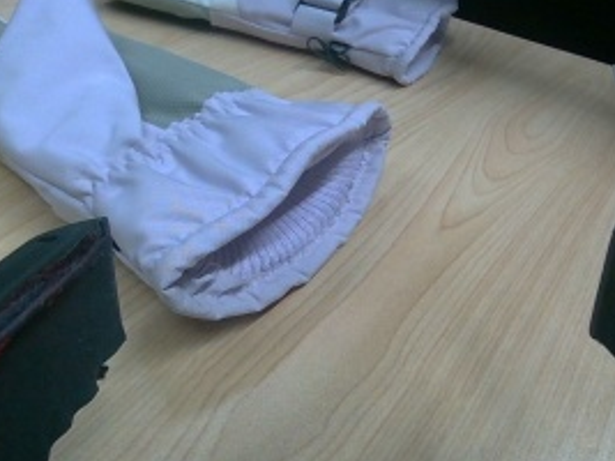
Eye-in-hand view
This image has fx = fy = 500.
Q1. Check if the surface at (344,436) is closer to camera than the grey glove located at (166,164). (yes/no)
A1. yes

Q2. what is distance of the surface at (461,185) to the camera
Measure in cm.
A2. 22.3 centimetres

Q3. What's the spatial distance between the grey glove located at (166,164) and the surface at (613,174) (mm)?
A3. 210 millimetres

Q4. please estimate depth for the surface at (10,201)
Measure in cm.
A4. 18.8 centimetres

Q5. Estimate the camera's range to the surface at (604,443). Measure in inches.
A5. 5.3 inches

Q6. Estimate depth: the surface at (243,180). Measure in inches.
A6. 6.0 inches

